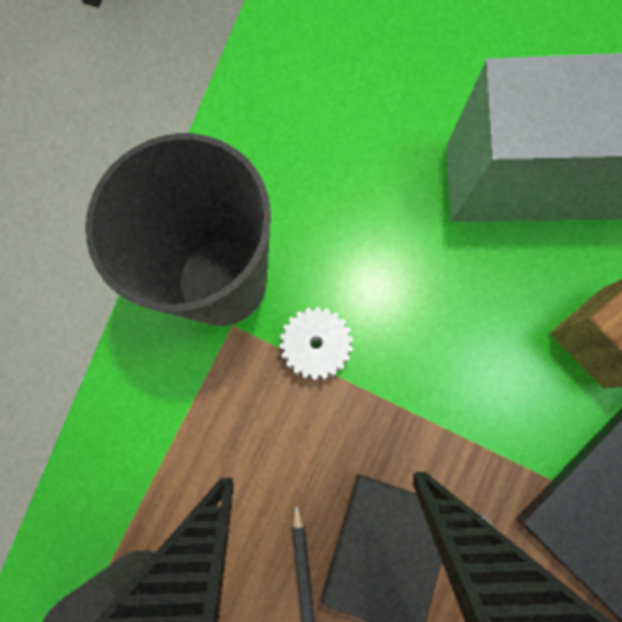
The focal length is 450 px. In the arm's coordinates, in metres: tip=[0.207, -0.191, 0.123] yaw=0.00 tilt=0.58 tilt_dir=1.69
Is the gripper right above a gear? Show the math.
Gear: at (316, 332)
Where the gripper would land: (322, 456)
Offset right in the picture ≈ -0.001 m
Offset up in the picture ≈ 0.071 m
Picture right, in the arm's axes = (cos(yaw), sin(yaw)) = (cos(0.00), sin(0.00)) = (1.000, 0.000)
Picture up, in the arm's axes = (-sin(yaw), cos(yaw)) = (0.000, 1.000)
Move = offset right × picture right + offset up × picture up = -0.001 × (1.000, 0.000) + 0.071 × (0.000, 1.000) = (-0.001, 0.071) m
New position = tip + move = (0.207, -0.191) + (-0.001, 0.071) = (0.206, -0.120) m
Distance to move = √((-0.001)² + 0.071²) = 0.071 m
Lined up (within 0.02 m)? 0.071 ≥ 0.02, so no
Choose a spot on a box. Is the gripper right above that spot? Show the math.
Box: at (383, 559)
Where the gripper would land: (322, 456)
Offset right in the picture ≈ 0.029 m
Offset up in the picture ≈ -0.051 m
Picture right, in the arm's axes = (cos(yaw), sin(yaw)) = (cos(0.00), sin(0.00)) = (1.000, 0.000)
Picture up, in the arm's axes = (-sin(yaw), cos(yaw)) = (0.000, 1.000)
Move = offset right × picture right + offset up × picture up = 0.029 × (1.000, 0.000) + (-0.051) × (0.000, 1.000) = (0.029, -0.051) m
New position = tip + move = (0.207, -0.191) + (0.029, -0.051) = (0.236, -0.242) m
Distance to move = √(0.029² + (-0.051)²) = 0.059 m
Lined up (within 0.02 m)? 0.059 ≥ 0.02, so no
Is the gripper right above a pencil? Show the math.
Pencil: at (303, 576)
Where the gripper would land: (322, 456)
Offset right in the picture ≈ -0.013 m
Offset up in the picture ≈ -0.064 m
Picture right, in the arm's axes = (cos(yaw), sin(yaw)) = (cos(0.00), sin(0.00)) = (1.000, 0.000)
Picture up, in the arm's axes = (-sin(yaw), cos(yaw)) = (0.000, 1.000)
Move = offset right × picture right + offset up × picture up = -0.013 × (1.000, 0.000) + (-0.064) × (0.000, 1.000) = (-0.013, -0.064) m
New position = tip + move = (0.207, -0.191) + (-0.013, -0.064) = (0.194, -0.255) m
Distance to move = √((-0.013)² + (-0.064)²) = 0.065 m
Lined up (within 0.02 m)? 0.065 ≥ 0.02, so no
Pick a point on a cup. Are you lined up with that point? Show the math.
Cup: at (183, 229)
Where the gripper would land: (322, 456)
Offset right in the picture ≈ -0.075 m
Offset up in the picture ≈ 0.132 m
Picture right, in the arm's axes = (cos(yaw), sin(yaw)) = (cos(0.00), sin(0.00)) = (1.000, 0.000)
Picture up, in the arm's axes = (-sin(yaw), cos(yaw)) = (0.000, 1.000)
Move = offset right × picture right + offset up × picture up = -0.075 × (1.000, 0.000) + 0.132 × (0.000, 1.000) = (-0.075, 0.132) m
New position = tip + move = (0.207, -0.191) + (-0.075, 0.132) = (0.132, -0.059) m
Distance to move = √((-0.075)² + 0.132²) = 0.152 m
Lined up (within 0.02 m)? 0.152 ≥ 0.02, so no
